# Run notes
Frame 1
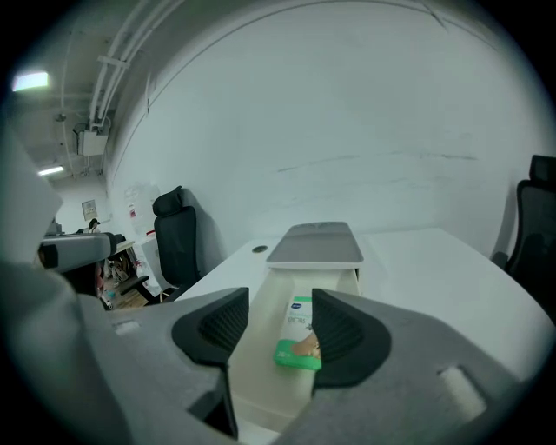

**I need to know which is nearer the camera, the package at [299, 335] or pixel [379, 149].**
package at [299, 335]

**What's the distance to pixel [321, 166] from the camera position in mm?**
487

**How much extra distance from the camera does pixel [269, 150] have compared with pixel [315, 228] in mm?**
119

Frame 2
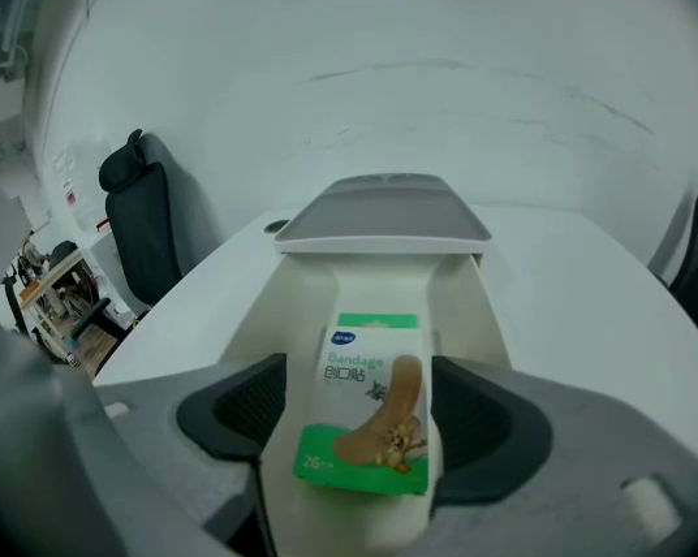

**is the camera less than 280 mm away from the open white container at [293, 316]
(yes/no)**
Yes

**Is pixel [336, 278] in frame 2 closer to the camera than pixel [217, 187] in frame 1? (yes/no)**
Yes

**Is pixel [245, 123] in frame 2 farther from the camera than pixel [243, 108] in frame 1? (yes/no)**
No

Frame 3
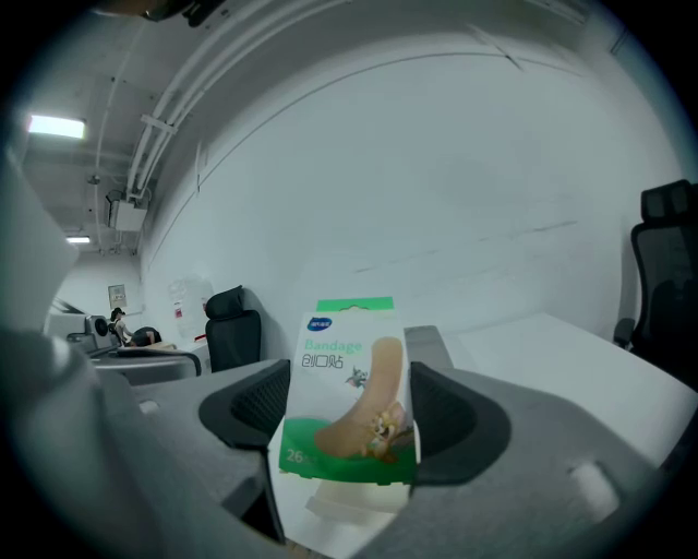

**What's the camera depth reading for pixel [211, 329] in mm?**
828

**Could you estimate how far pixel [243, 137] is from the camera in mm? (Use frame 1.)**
551

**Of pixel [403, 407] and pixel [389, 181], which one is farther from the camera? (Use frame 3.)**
pixel [389, 181]

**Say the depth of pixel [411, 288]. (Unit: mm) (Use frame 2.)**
194

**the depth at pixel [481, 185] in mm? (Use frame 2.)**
379

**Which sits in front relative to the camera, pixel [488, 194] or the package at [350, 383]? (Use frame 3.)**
package at [350, 383]

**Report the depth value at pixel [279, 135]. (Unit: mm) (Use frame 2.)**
398

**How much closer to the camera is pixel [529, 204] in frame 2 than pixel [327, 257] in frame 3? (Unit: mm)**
315

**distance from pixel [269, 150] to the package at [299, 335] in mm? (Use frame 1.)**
617

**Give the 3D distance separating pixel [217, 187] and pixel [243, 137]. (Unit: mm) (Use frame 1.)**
296

